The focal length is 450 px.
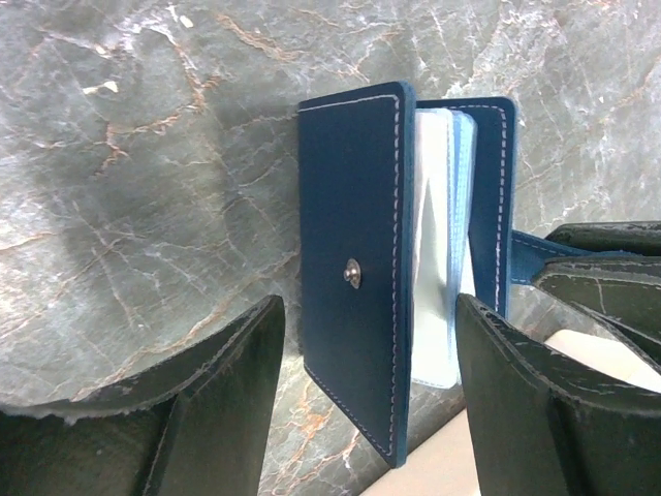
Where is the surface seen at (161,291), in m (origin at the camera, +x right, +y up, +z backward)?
(-0.058, -0.015, -0.160)

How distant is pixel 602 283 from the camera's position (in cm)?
11.7

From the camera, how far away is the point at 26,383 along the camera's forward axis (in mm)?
147

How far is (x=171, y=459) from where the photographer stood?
0.222 ft

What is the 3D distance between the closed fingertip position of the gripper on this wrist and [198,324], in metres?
0.06

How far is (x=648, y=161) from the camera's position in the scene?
28.9cm

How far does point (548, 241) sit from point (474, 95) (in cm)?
10.2

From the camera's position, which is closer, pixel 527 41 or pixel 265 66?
pixel 265 66

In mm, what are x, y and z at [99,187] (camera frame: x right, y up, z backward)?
(-71, 19, -145)

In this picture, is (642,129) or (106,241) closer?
(106,241)

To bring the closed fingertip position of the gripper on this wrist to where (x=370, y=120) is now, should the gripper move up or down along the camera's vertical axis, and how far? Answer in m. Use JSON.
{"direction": "up", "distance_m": 0.054}

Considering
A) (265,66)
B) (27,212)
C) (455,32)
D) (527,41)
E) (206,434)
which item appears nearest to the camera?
(206,434)

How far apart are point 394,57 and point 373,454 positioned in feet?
0.61

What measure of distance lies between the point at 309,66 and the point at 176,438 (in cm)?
13.9

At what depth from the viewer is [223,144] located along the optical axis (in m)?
0.16

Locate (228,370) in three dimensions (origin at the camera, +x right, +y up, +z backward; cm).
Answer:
(-2.0, -2.5, -9.3)

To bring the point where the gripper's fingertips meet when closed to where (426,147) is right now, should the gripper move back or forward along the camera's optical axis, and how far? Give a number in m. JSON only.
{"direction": "back", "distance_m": 0.025}

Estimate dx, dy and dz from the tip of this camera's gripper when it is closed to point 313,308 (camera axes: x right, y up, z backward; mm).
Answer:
(-19, -4, -24)

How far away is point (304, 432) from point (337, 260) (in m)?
0.09

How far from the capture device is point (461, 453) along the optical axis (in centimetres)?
21.6

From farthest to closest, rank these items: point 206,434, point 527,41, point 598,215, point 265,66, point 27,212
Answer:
point 598,215 > point 527,41 > point 265,66 > point 27,212 > point 206,434

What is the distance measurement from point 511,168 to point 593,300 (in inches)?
1.81

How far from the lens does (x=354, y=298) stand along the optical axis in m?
0.14

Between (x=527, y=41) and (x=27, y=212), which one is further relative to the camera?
(x=527, y=41)

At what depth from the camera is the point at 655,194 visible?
0.30 m

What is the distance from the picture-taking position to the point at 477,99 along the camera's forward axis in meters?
0.13

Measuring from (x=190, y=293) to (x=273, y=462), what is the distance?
0.09 meters
